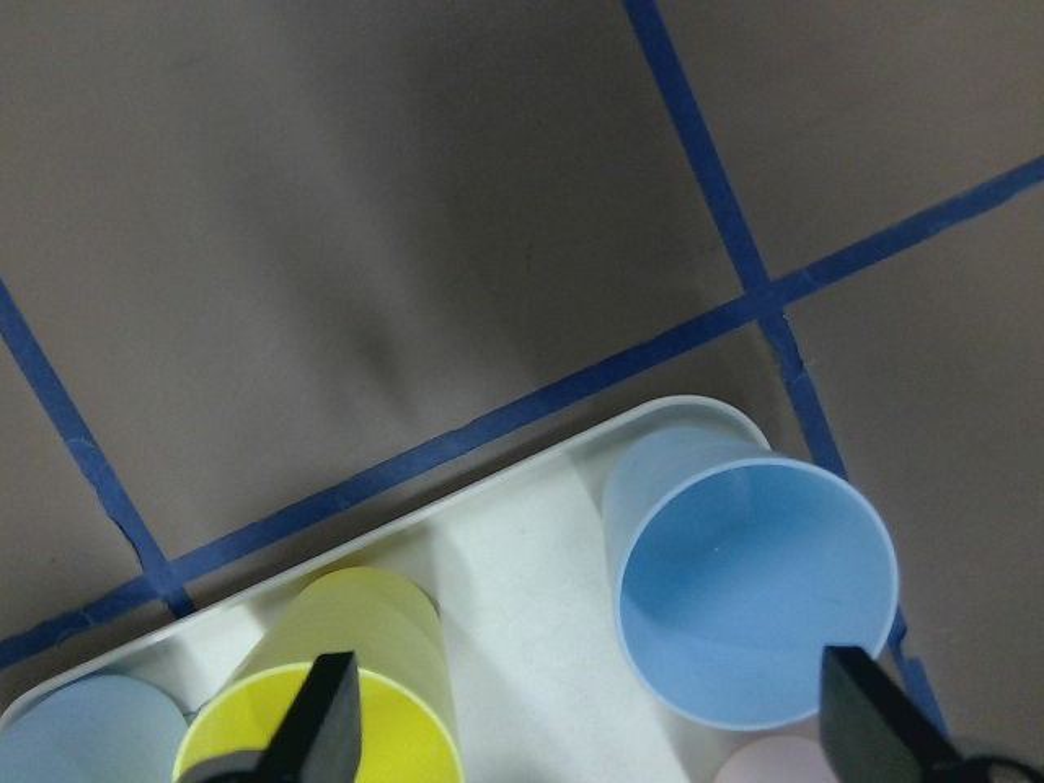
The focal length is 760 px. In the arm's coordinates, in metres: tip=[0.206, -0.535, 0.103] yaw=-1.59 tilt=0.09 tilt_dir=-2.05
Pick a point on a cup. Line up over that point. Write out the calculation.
Cup: at (752, 561)
Going straight down, the gripper lands at: (537, 502)
Error right in the image ≈ 0.073 m
Error up in the image ≈ -0.018 m
Image right, in the arm's axes = (cos(yaw), sin(yaw)) = (cos(-1.59), sin(-1.59)) = (-0.019, -1.000)
Image up, in the arm's axes = (-sin(yaw), cos(yaw)) = (1.000, -0.019)
Move = error right · image right + error up · image up = 0.073 · (-0.019, -1.000) + (-0.018) · (1.000, -0.019) = (-0.019, -0.073) m
Goal = tip + move = (0.206, -0.535) + (-0.019, -0.073) = (0.187, -0.608) m
Length of the move = √((-0.019)² + (-0.073)²) = 0.075 m
Lined up before the move (within 0.02 m)? 0.075 ≥ 0.02, so no
